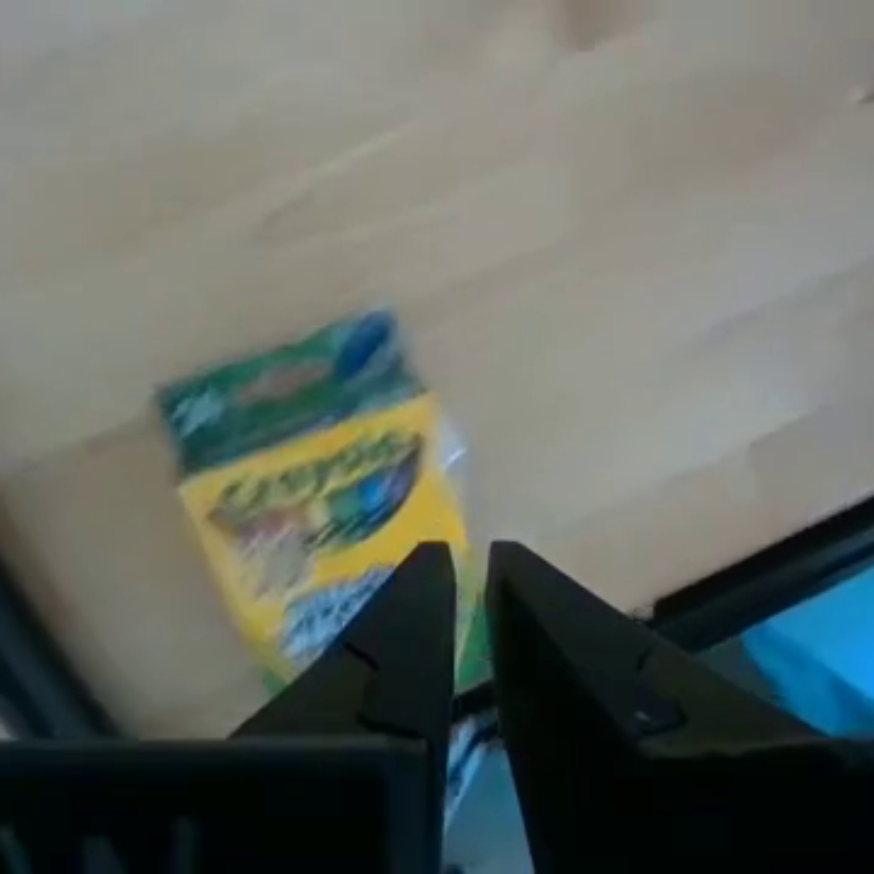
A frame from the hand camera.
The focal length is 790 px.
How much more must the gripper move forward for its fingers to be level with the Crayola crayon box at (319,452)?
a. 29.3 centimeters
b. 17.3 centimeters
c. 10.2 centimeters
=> c.
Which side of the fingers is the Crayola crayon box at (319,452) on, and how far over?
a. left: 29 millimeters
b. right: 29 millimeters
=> a.
